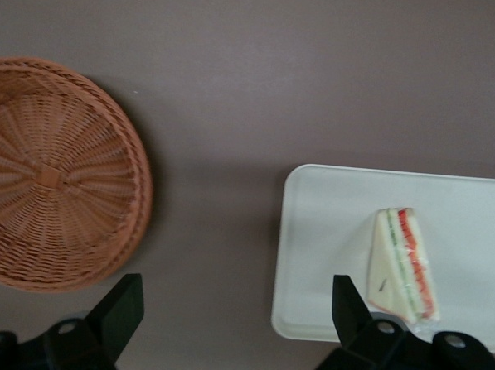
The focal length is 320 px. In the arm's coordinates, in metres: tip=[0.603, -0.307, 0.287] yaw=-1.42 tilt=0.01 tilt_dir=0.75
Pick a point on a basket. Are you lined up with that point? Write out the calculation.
Basket: pixel (59, 172)
Going straight down, the gripper lands at: (255, 181)
Gap right in the image: about -0.257 m
Gap up in the image: about 0.019 m
Image right, in the arm's axes = (cos(yaw), sin(yaw)) = (cos(-1.42), sin(-1.42)) = (0.150, -0.989)
Image up, in the arm's axes = (-sin(yaw), cos(yaw)) = (0.989, 0.150)
Move = gap right * image right + gap up * image up = -0.257 * (0.150, -0.989) + 0.019 * (0.989, 0.150) = (-0.020, 0.257) m
Goal = tip + move = (0.603, -0.307) + (-0.020, 0.257) = (0.583, -0.050) m
Distance to move = sqrt((-0.020)^2 + 0.257^2) = 0.258 m
Lined up (within 0.02 m)? 0.258 >= 0.02, so no
